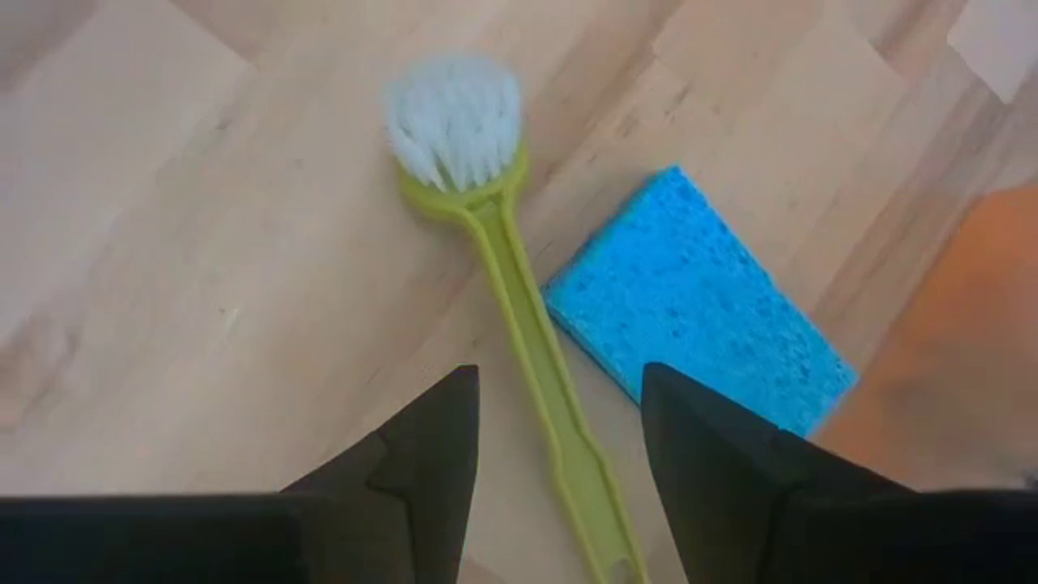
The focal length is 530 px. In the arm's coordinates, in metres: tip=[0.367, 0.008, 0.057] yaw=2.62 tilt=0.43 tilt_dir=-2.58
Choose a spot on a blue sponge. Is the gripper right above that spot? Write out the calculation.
Blue sponge: pixel (698, 347)
Spot straight below the gripper: (516, 360)
Offset right in the picture ≈ 0.064 m
Offset up in the picture ≈ 0.002 m
Picture right, in the arm's axes = (cos(yaw), sin(yaw)) = (cos(2.62), sin(2.62)) = (-0.867, 0.498)
Picture up, in the arm's axes = (-sin(yaw), cos(yaw)) = (-0.498, -0.867)
Move = offset right · picture right + offset up · picture up = 0.064 · (-0.867, 0.498) + 0.002 · (-0.498, -0.867) = (-0.056, 0.030) m
Target = tip + move = (0.367, 0.008) + (-0.056, 0.030) = (0.311, 0.038) m
Distance to move = √((-0.056)² + 0.030²) = 0.064 m
Lined up (within 0.02 m)? 0.064 ≥ 0.02, so no
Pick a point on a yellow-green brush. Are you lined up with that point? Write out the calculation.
Yellow-green brush: pixel (495, 276)
Spot straight below the gripper: (516, 360)
Offset right in the picture ≈ -0.007 m
Offset up in the picture ≈ 0.025 m
Picture right, in the arm's axes = (cos(yaw), sin(yaw)) = (cos(2.62), sin(2.62)) = (-0.867, 0.498)
Picture up, in the arm's axes = (-sin(yaw), cos(yaw)) = (-0.498, -0.867)
Move = offset right · picture right + offset up · picture up = -0.007 · (-0.867, 0.498) + 0.025 · (-0.498, -0.867) = (-0.006, -0.025) m
Target = tip + move = (0.367, 0.008) + (-0.006, -0.025) = (0.361, -0.017) m
Distance to move = √((-0.006)² + (-0.025)²) = 0.026 m
Lined up (within 0.02 m)? 0.026 ≥ 0.02, so no
